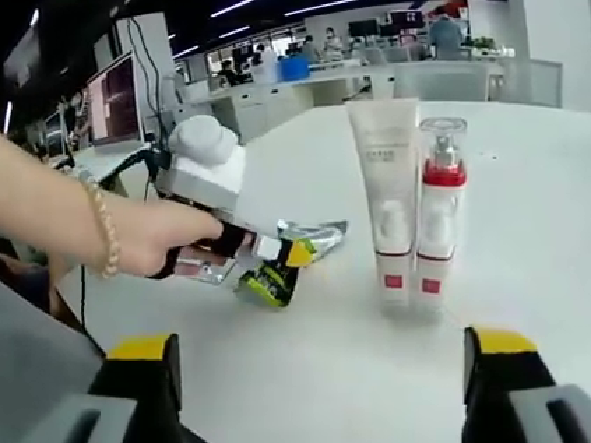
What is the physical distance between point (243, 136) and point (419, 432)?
3.24 metres

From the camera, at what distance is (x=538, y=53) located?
1.47m

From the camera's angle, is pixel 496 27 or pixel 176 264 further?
pixel 496 27

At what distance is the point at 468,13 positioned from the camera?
11.391 feet

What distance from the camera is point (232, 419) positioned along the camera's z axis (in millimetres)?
204

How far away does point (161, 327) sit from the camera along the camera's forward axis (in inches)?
12.38

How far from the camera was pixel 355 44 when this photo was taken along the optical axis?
424.0 centimetres

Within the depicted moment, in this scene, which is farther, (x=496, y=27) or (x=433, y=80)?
(x=496, y=27)

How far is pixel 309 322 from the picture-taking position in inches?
11.16

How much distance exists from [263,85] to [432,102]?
2.16 meters

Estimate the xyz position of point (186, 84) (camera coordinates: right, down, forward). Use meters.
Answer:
(-1.545, -1.852, 3.549)

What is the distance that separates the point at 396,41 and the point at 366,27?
27.20 inches

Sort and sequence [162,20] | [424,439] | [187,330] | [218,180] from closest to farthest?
[424,439], [218,180], [187,330], [162,20]

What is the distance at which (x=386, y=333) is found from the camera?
248 millimetres

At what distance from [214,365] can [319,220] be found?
0.26 meters

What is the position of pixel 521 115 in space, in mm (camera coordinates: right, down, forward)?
(710, -328, 678)

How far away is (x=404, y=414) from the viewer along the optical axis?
6.97 inches

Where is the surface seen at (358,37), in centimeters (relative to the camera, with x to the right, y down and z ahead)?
(103.3, -318.2, 426.9)

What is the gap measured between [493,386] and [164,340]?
0.11 metres

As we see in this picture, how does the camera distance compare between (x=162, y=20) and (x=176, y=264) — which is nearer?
(x=176, y=264)

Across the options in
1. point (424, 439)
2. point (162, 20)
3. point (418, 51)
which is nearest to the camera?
point (424, 439)

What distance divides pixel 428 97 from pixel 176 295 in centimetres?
119.5

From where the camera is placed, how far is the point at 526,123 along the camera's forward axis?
0.61 metres
